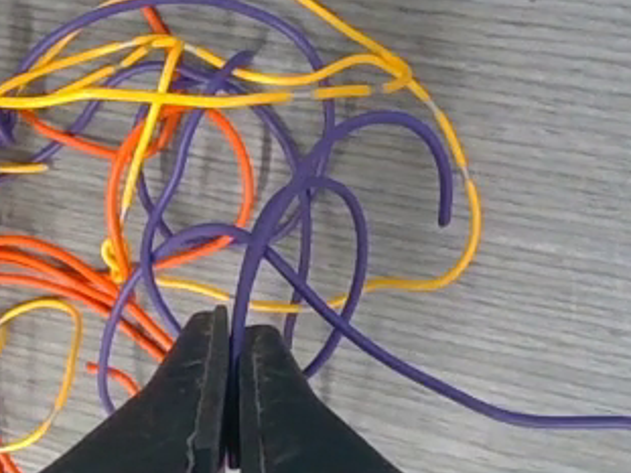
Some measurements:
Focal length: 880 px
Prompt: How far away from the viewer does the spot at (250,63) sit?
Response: 16.7cm.

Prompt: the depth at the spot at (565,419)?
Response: 18.2cm.

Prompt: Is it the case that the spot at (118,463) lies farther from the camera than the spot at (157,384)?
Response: No.

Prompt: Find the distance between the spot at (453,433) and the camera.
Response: 18.8cm.

